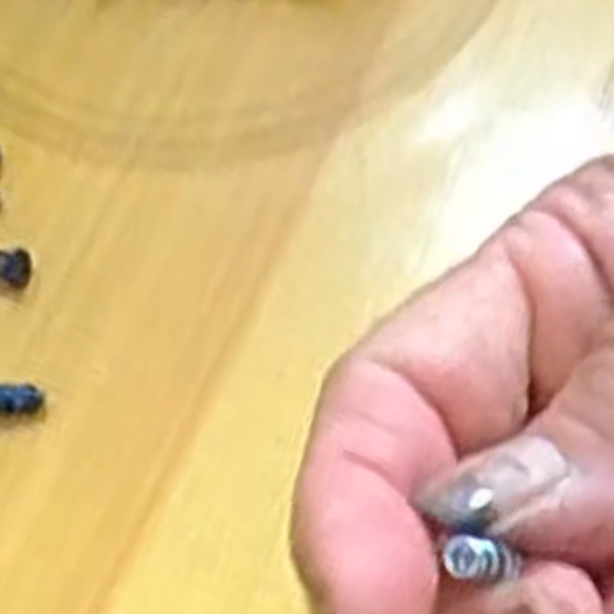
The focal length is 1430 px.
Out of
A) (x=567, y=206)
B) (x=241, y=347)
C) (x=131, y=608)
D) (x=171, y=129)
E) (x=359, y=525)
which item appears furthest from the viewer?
(x=171, y=129)

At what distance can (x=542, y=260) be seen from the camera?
191mm

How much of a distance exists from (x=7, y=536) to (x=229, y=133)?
9.6cm

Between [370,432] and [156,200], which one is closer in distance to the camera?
[370,432]

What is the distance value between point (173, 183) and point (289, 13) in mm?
48

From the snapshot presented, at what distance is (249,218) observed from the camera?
0.955ft

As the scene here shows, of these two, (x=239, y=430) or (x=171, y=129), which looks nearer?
(x=239, y=430)

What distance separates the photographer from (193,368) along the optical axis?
27.5 centimetres

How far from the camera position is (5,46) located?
323mm

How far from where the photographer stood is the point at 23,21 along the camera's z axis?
32.6cm

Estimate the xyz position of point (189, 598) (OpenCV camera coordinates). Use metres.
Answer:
(-0.021, 0.051, 0.249)

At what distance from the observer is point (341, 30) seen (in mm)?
313

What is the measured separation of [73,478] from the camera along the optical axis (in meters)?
0.265

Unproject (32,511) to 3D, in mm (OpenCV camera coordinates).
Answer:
(-50, 37, 262)

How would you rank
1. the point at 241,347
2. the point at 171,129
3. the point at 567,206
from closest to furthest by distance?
the point at 567,206, the point at 241,347, the point at 171,129

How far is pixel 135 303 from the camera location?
285 mm

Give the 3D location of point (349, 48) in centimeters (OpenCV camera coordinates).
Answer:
(0.9, -5.4, 30.9)

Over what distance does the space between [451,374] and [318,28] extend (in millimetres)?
151

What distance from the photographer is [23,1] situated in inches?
12.97

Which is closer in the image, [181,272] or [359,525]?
[359,525]

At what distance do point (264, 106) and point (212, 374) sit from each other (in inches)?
2.49

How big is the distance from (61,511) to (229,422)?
0.034m
